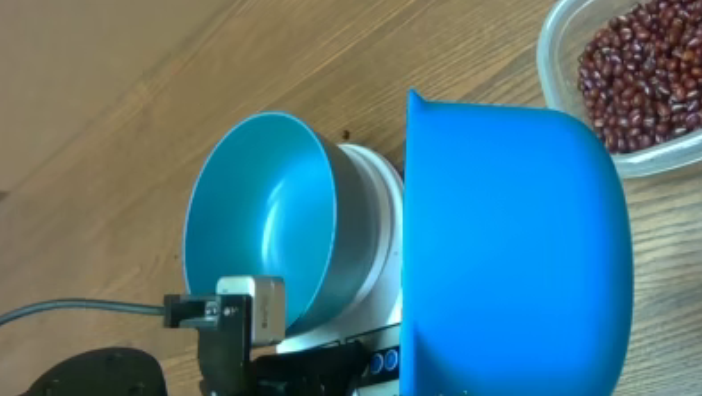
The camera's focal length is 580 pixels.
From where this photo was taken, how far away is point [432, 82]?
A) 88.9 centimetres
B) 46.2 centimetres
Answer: B) 46.2 centimetres
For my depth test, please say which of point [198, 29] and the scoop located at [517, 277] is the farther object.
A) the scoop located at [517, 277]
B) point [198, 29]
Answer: B) point [198, 29]
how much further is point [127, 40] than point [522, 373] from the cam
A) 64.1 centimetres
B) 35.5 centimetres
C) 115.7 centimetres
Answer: A) 64.1 centimetres
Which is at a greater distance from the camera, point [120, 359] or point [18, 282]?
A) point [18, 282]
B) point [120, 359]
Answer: A) point [18, 282]
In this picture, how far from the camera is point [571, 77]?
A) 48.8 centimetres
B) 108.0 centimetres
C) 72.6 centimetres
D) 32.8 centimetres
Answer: D) 32.8 centimetres
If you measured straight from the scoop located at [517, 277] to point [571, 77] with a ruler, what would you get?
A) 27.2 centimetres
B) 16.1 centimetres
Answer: A) 27.2 centimetres
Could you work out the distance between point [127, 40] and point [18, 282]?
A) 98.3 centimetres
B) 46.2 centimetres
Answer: B) 46.2 centimetres
